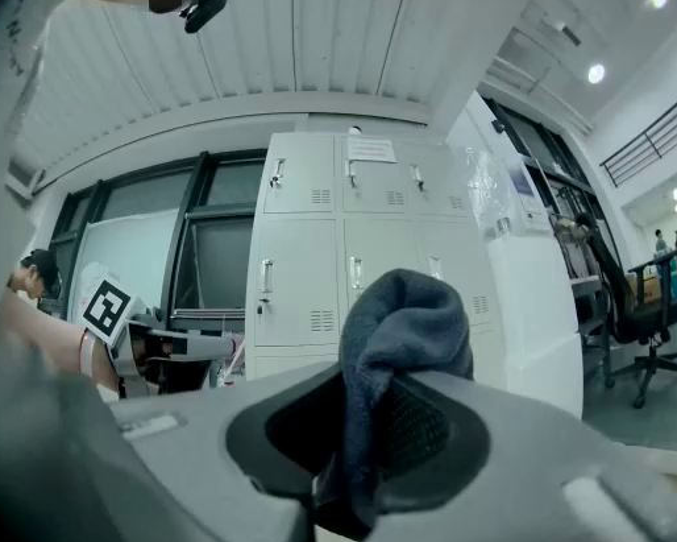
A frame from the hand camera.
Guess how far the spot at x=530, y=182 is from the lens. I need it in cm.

154.9 cm from the camera.

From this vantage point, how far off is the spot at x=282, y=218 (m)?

0.716 m from the camera.

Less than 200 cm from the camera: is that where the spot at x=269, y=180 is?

Yes

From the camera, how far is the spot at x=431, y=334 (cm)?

The camera is 9.1 cm from the spot at x=431, y=334.

